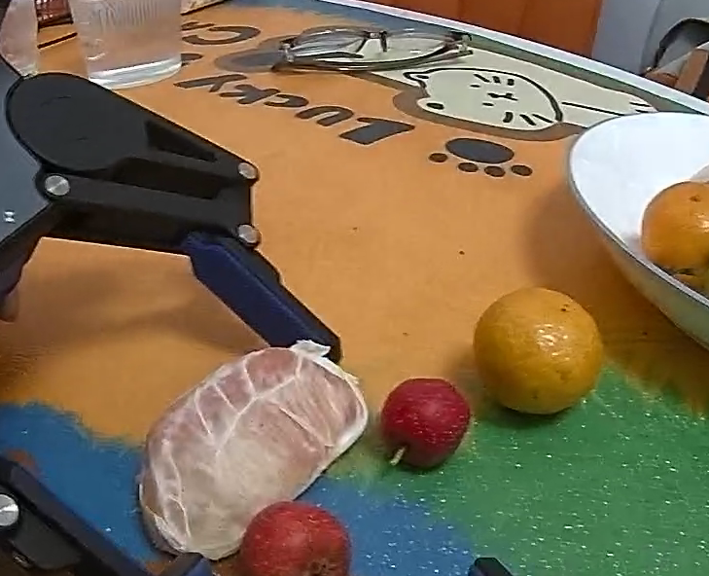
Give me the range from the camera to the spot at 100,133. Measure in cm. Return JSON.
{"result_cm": 20.7}
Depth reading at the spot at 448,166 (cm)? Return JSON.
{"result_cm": 36.4}
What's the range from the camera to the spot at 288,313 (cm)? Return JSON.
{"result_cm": 21.7}
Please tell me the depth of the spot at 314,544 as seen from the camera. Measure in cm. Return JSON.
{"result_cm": 15.3}
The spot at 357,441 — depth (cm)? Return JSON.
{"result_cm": 20.8}
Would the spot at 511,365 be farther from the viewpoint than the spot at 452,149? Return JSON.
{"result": false}
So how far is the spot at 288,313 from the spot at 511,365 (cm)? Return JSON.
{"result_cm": 6.7}
